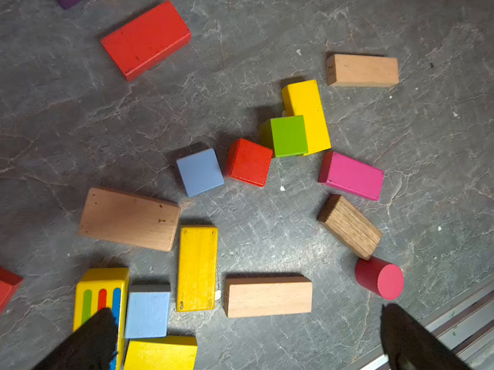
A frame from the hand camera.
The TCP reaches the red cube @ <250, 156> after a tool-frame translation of one millimetre to the right, two millimetres up and one hundred twenty-six millimetres forward.
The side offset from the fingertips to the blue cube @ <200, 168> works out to thirty-eight millimetres to the left.
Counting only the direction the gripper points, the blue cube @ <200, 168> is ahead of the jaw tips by one hundred twenty-five millimetres.
